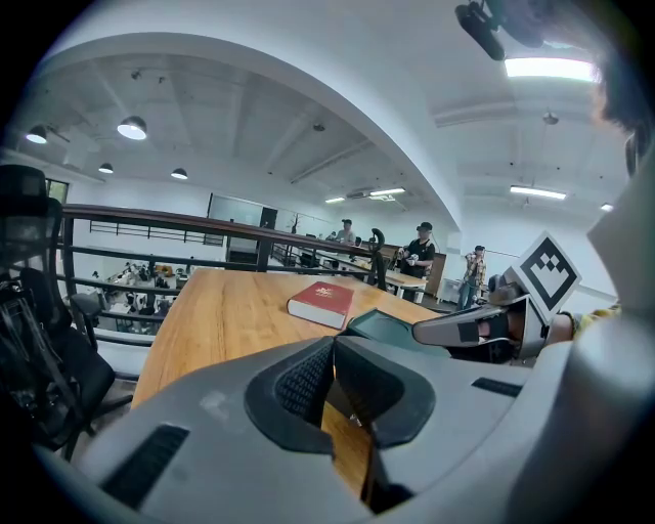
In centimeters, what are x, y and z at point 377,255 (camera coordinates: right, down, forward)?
(35.9, -4.7, 115.5)

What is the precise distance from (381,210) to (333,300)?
18.532 ft

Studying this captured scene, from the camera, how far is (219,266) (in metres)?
0.757

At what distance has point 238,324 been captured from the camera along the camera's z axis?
0.319 m

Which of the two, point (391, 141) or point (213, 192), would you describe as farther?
point (213, 192)

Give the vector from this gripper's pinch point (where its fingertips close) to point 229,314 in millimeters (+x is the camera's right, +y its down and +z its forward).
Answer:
(-267, 84, 238)

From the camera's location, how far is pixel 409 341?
285 mm

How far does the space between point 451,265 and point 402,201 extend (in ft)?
8.591

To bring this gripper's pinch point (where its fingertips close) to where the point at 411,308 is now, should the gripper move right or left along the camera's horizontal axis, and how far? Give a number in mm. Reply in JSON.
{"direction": "right", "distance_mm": 398}

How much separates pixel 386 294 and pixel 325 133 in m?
3.613

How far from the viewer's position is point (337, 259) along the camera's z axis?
2534 mm

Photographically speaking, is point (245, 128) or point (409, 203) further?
point (409, 203)

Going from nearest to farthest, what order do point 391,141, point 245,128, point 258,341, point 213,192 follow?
1. point 258,341
2. point 391,141
3. point 245,128
4. point 213,192

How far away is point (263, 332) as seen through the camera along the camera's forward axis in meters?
0.322

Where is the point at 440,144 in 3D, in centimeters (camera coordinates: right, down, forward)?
(205.3, -217.8, 210.6)

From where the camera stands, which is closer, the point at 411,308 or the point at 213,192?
the point at 411,308

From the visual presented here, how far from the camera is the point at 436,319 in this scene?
5.84 inches

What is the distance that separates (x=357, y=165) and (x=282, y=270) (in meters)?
4.066

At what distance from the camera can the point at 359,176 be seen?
4.407m

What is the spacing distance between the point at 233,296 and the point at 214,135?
5178mm

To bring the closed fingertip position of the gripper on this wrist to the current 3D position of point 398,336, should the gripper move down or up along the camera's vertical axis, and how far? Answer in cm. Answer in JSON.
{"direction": "down", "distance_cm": 11.0}

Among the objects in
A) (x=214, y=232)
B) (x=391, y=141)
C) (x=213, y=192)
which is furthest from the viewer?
(x=213, y=192)

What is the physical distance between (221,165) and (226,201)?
48.64 inches

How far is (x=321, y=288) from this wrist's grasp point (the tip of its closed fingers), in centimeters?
49.2

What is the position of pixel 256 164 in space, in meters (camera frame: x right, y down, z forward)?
(-2.541, -3.358, 4.529)

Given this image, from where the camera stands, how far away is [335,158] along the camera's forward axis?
3.645 meters

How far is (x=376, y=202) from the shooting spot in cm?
526.1
